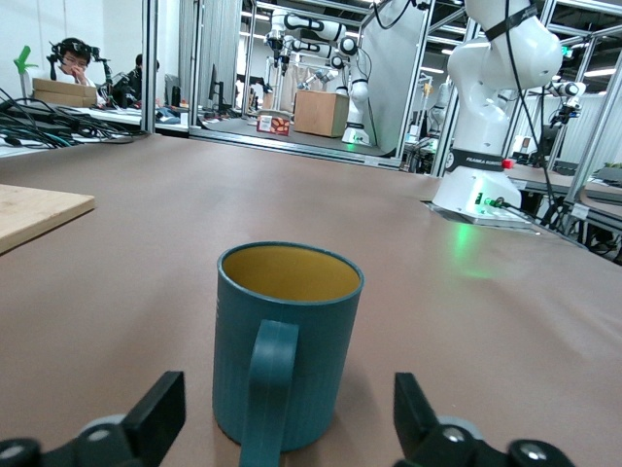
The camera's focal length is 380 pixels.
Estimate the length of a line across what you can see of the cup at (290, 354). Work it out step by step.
Physical size ~ 7.0 cm
Opposite edges: (215, 352), (345, 357)
Size in pixels = sqrt((345 - 215)**2 + (357 - 352)**2) = 130 px
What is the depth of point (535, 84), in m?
0.738
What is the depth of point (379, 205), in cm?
86.1
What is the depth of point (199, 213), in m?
0.597
